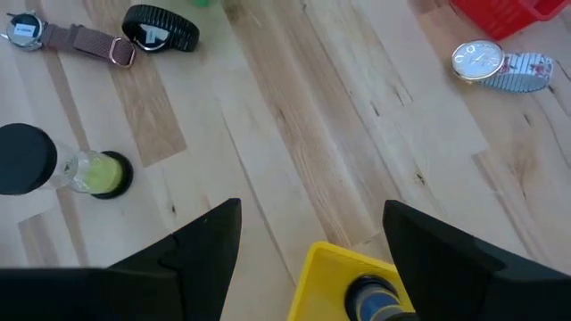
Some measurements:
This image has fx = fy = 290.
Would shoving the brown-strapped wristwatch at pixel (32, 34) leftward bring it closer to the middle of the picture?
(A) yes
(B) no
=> B
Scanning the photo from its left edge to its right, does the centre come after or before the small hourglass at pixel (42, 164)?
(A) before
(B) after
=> B
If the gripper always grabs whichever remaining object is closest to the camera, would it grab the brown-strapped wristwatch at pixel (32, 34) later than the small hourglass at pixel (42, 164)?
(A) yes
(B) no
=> A
